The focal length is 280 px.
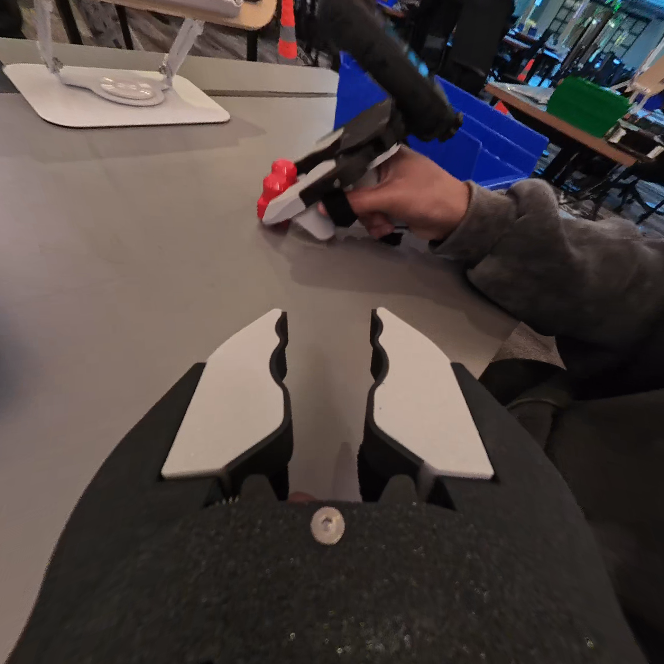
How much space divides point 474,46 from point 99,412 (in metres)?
2.643

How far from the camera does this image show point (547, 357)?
138.7 cm

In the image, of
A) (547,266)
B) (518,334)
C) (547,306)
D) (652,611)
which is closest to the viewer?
(652,611)

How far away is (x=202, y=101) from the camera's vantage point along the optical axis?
0.429m

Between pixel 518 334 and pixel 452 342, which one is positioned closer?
pixel 452 342

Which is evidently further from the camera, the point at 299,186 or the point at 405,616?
the point at 299,186

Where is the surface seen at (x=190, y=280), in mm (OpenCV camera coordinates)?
(-118, -42, 232)

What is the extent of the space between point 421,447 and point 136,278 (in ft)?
0.800

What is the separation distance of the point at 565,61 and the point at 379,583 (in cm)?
385.4

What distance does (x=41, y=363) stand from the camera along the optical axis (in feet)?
0.551

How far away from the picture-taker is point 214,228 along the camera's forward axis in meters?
0.276

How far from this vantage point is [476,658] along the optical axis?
3.6 centimetres

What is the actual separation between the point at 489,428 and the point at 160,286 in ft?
0.786

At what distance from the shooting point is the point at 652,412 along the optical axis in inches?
8.25

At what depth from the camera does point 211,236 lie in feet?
0.882

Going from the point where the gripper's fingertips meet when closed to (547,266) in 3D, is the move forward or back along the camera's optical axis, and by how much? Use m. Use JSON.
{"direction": "forward", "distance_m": 0.119}

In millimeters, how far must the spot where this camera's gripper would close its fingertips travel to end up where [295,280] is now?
130

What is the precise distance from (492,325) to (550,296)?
0.057m

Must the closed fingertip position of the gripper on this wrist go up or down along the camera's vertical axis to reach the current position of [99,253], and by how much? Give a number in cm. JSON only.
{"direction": "up", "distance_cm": 5.4}

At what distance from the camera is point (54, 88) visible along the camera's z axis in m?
0.344

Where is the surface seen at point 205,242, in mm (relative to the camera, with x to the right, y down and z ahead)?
(-119, -84, 262)

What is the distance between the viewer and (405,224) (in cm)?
29.4

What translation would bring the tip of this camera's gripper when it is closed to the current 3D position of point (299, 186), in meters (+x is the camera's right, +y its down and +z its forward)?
(-0.028, -0.122, 0.109)

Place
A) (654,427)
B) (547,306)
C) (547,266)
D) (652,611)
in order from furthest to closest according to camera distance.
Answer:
(547,306), (547,266), (654,427), (652,611)

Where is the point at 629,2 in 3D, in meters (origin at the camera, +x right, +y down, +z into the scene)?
(4.702, -5.200, 4.402)

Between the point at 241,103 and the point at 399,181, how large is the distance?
40.1cm

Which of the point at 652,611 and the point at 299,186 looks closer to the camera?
the point at 652,611
